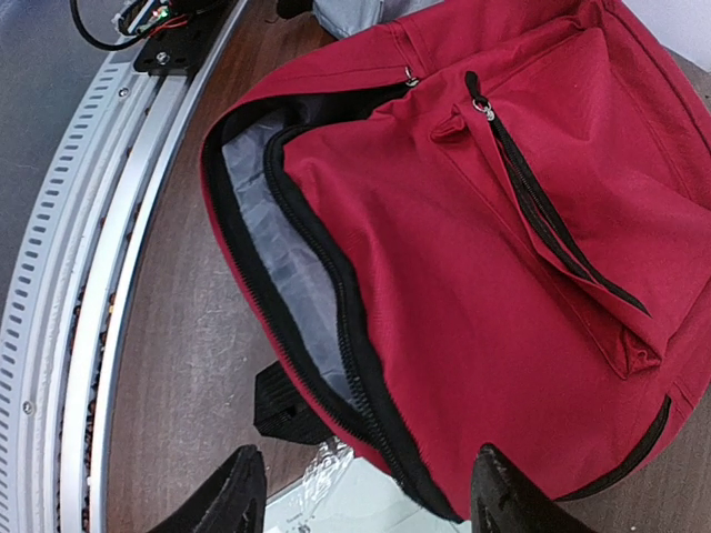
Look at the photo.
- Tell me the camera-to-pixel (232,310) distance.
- Depth: 23.3 cm.
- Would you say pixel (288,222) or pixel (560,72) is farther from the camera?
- I think pixel (560,72).
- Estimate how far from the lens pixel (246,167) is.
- Close to 17.1 cm.
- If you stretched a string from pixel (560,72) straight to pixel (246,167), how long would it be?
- My estimate is 23.1 cm.
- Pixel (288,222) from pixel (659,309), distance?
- Around 24.6 cm, point to point.
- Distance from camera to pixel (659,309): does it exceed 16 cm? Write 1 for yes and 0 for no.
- 1
